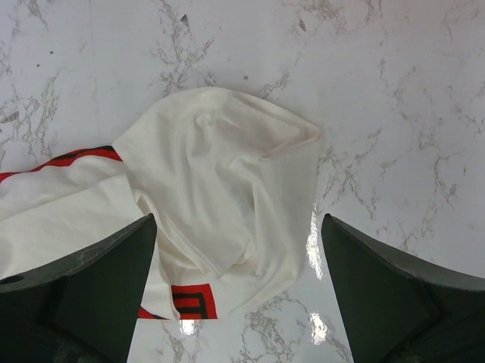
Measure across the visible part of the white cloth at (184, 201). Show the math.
True size ≈ 30.6 cm
Edges: (20, 174), (309, 223)
Size in the image = sqrt((309 - 20)^2 + (223 - 174)^2) = 293 px
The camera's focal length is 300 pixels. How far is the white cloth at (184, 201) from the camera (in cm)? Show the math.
Depth = focal length * true size / size in the image = 300 * 30.6 / 293 = 31.3 cm
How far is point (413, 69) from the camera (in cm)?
29.6
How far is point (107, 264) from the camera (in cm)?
9.7
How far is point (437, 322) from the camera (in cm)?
6.2
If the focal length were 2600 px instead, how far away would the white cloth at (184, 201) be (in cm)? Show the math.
Depth = focal length * true size / size in the image = 2600 * 30.6 / 293 = 271.5 cm
